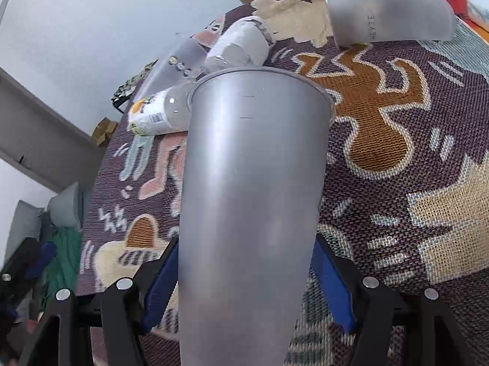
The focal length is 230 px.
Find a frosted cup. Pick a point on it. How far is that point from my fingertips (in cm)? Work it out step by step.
Where the fingertips would meet: pixel (247, 241), depth ≈ 12.9 cm
Frosted cup: pixel (255, 164), depth ≈ 8.7 cm
Forward = object depth − fingertip depth = 8.7 − 12.9 = -4.2 cm
Right of the fingertips ≈ 0.3 cm
Down from the fingertips ≈ -4.2 cm
Total distance = √(forward² + right² + down²) = √((-4.2)² + 0.3² + (-4.2)²) = 5.9 cm
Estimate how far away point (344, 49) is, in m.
0.224
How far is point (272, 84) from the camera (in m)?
0.090
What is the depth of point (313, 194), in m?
0.095
